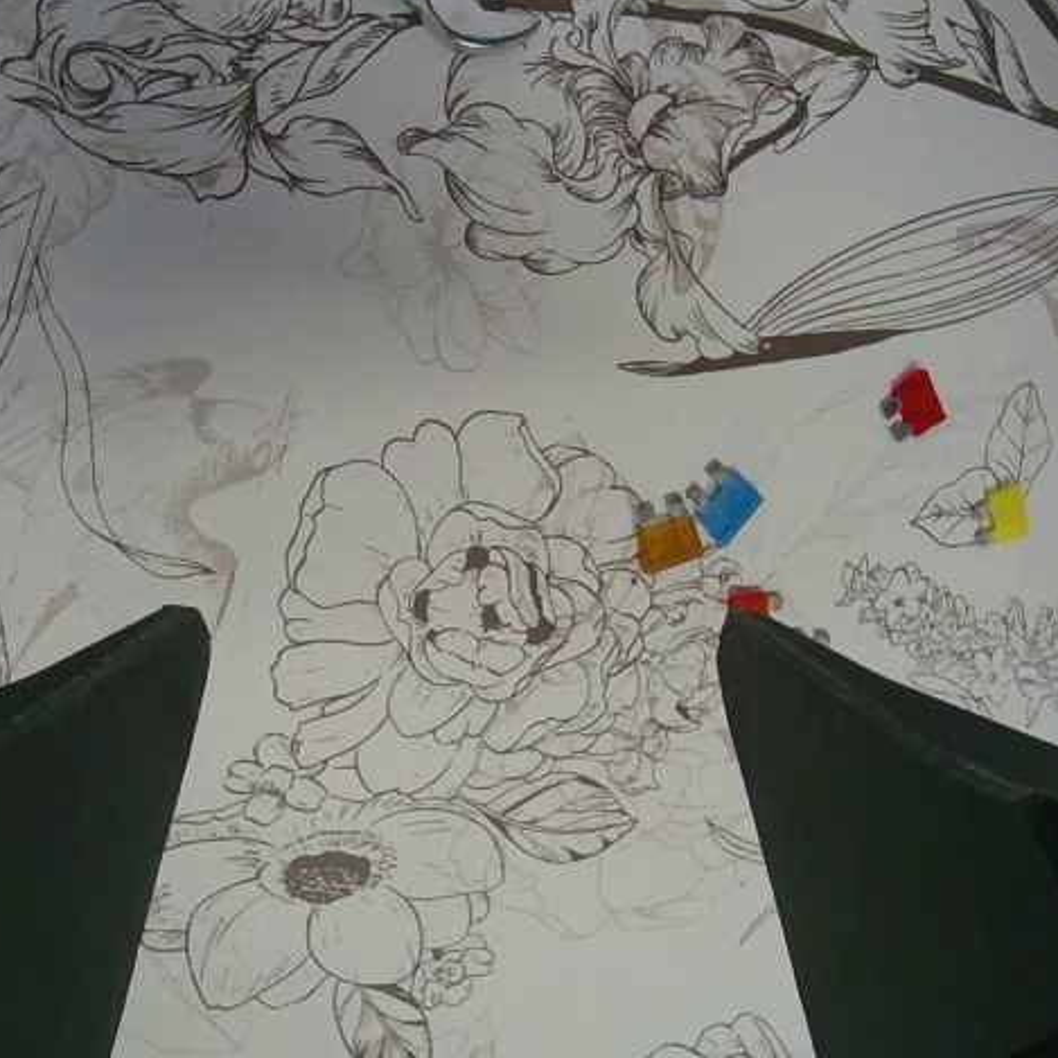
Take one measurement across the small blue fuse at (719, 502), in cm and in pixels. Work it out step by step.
Real size ~ 1.8 cm
Edges: (700, 522), (743, 479)
Size in the image = sqrt((743 - 700)**2 + (522 - 479)**2) = 61 px
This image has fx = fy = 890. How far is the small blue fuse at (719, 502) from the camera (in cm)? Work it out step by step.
Depth = focal length * real size / size in the image = 890 * 1.8 / 61 = 26.3 cm
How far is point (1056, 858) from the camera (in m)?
0.064
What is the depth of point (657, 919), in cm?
27.3
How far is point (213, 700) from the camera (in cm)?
21.8
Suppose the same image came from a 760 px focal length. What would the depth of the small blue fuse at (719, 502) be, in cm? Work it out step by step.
Depth = focal length * real size / size in the image = 760 * 1.8 / 61 = 22.4 cm
